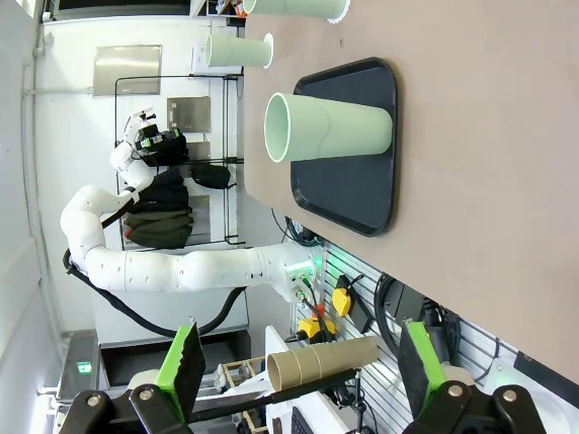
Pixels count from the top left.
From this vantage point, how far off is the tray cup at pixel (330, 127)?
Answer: 0.429 m
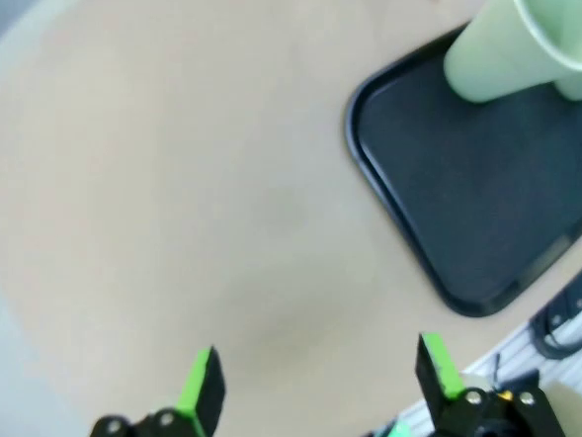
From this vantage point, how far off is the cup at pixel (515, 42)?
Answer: 0.187 m
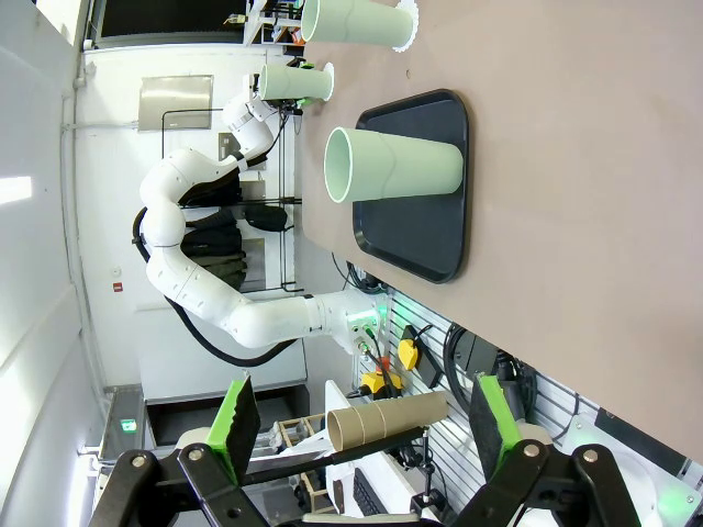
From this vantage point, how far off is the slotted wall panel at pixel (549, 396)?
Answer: 0.543 m
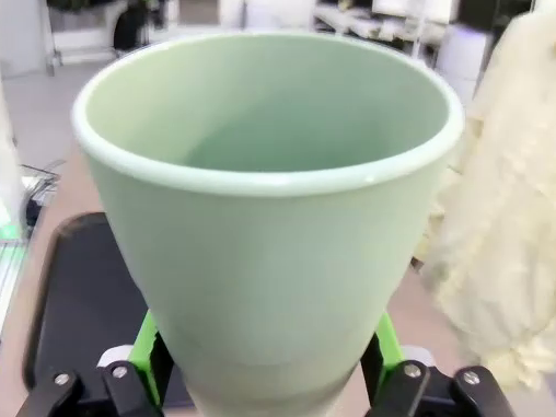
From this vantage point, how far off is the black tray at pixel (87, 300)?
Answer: 0.477 m
